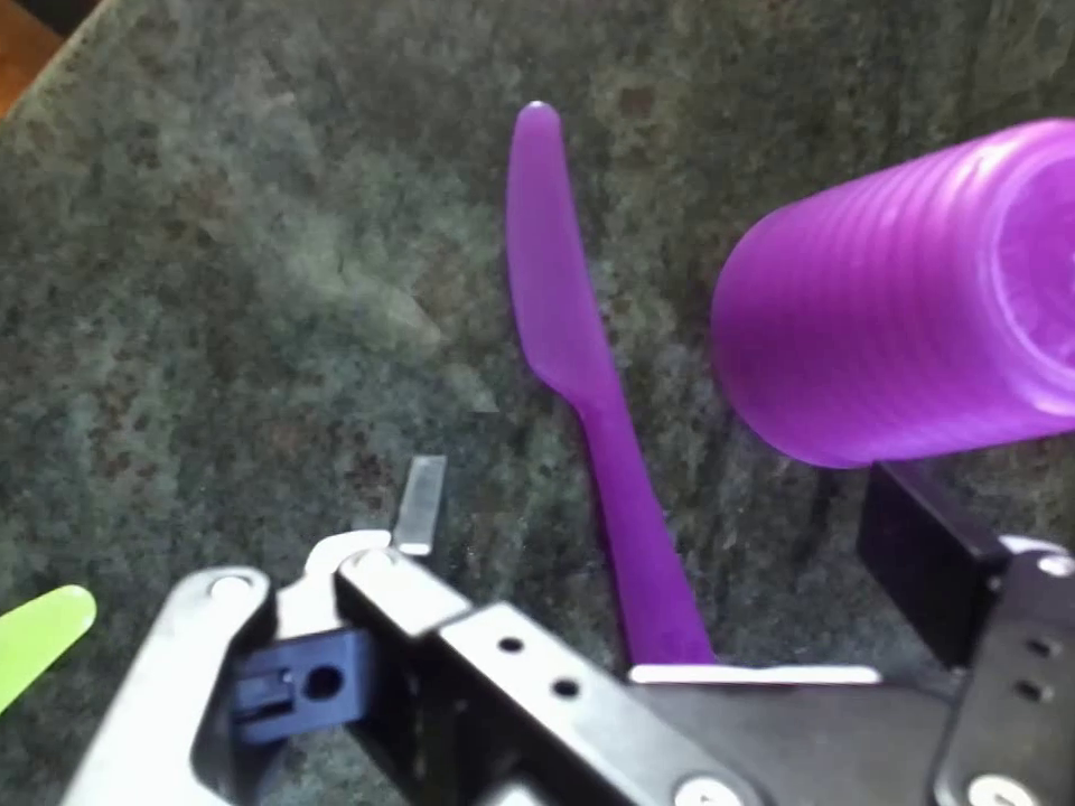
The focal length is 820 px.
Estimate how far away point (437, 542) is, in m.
0.13
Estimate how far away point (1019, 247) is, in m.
0.14
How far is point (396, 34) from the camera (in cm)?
21.6
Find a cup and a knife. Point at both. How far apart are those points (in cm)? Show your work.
Cup: at (942, 296), depth ≈ 14.9 cm
Knife: at (587, 385), depth ≈ 21.7 cm
Difference in the image plane ≈ 5.9 cm
Depth difference = 21.7 − 14.9 = 6.8 cm
Straight-line distance = √(difference in the image plane² + depth difference²) = √(5.9² + 6.8²) = 9.0 cm
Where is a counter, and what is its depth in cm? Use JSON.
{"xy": [248, 281], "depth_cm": 20.7}
